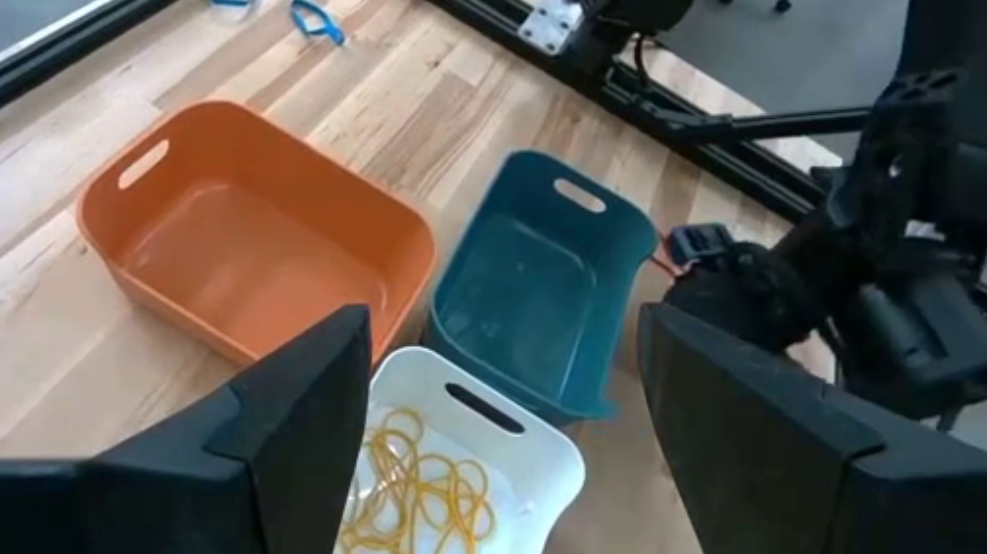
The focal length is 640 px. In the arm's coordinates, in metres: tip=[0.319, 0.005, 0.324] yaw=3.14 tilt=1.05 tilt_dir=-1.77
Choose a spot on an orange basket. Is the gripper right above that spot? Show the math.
Orange basket: at (247, 237)
Going straight down, the gripper lands: below the picture
Gap right in the picture: about -0.068 m
Gap up in the picture: about 0.238 m
Picture right, in the arm's axes = (cos(yaw), sin(yaw)) = (cos(3.14), sin(3.14)) = (-1.000, 0.002)
Picture up, in the arm's axes = (-sin(yaw), cos(yaw)) = (-0.002, -1.000)
Move = gap right * picture right + gap up * picture up = -0.068 * (-1.000, 0.002) + 0.238 * (-0.002, -1.000) = (0.068, -0.238) m
Target = tip + move = (0.319, 0.005) + (0.068, -0.238) = (0.387, -0.233) m
Length of the move = sqrt(0.068^2 + (-0.238)^2) = 0.248 m
Lined up (within 0.02 m)? 0.248 >= 0.02, so no
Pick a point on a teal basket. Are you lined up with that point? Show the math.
Teal basket: at (531, 296)
Going straight down, the gripper lands: below the picture
Gap right in the picture: about 0.169 m
Gap up in the picture: about 0.234 m
Picture right, in the arm's axes = (cos(yaw), sin(yaw)) = (cos(3.14), sin(3.14)) = (-1.000, 0.002)
Picture up, in the arm's axes = (-sin(yaw), cos(yaw)) = (-0.002, -1.000)
Move = gap right * picture right + gap up * picture up = 0.169 * (-1.000, 0.002) + 0.234 * (-0.002, -1.000) = (-0.169, -0.234) m
Target = tip + move = (0.319, 0.005) + (-0.169, -0.234) = (0.150, -0.229) m
Length of the move = sqrt((-0.169)^2 + (-0.234)^2) = 0.289 m
Lined up (within 0.02 m)? 0.289 >= 0.02, so no
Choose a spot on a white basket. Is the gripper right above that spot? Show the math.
White basket: at (531, 457)
Going straight down, the gripper lands: below the picture
Gap right in the picture: about 0.139 m
Gap up in the picture: about 0.083 m
Picture right, in the arm's axes = (cos(yaw), sin(yaw)) = (cos(3.14), sin(3.14)) = (-1.000, 0.002)
Picture up, in the arm's axes = (-sin(yaw), cos(yaw)) = (-0.002, -1.000)
Move = gap right * picture right + gap up * picture up = 0.139 * (-1.000, 0.002) + 0.083 * (-0.002, -1.000) = (-0.139, -0.083) m
Target = tip + move = (0.319, 0.005) + (-0.139, -0.083) = (0.180, -0.078) m
Length of the move = sqrt((-0.139)^2 + (-0.083)^2) = 0.162 m
Lined up (within 0.02 m)? 0.162 >= 0.02, so no
